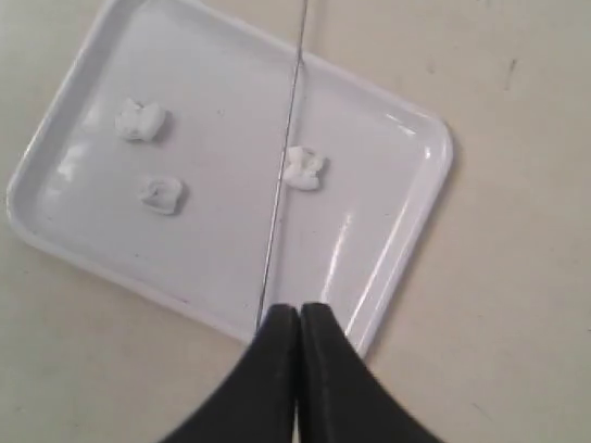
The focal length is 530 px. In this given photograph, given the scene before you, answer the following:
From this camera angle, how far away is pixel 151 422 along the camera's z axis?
0.36 m

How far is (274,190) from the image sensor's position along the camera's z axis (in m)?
0.37

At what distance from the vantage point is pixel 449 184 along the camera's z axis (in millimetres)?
377

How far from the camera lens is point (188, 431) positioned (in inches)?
2.80

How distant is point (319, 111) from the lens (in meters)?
0.37

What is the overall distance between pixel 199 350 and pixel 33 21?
24.7cm

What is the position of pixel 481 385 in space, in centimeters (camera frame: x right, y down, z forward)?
(12.9, 11.3, 37.5)

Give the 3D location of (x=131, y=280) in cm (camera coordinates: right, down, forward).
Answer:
(-10.8, 3.9, 35.7)

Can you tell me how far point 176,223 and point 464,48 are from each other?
0.777 feet

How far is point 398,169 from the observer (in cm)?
37.2

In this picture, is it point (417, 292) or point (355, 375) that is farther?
point (417, 292)

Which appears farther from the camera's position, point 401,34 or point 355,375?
point 401,34

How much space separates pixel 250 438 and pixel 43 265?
331 mm

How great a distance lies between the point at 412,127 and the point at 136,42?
0.20m

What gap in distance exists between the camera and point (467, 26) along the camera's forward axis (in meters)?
0.38

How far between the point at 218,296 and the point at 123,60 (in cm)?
17.3

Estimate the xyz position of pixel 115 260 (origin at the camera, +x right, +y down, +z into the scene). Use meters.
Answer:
(-0.120, 0.025, 0.361)

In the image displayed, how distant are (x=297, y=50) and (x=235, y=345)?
0.676 ft

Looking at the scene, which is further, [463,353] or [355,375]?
[463,353]

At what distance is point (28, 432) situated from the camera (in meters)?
0.36

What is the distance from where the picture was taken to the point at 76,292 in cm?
36.0
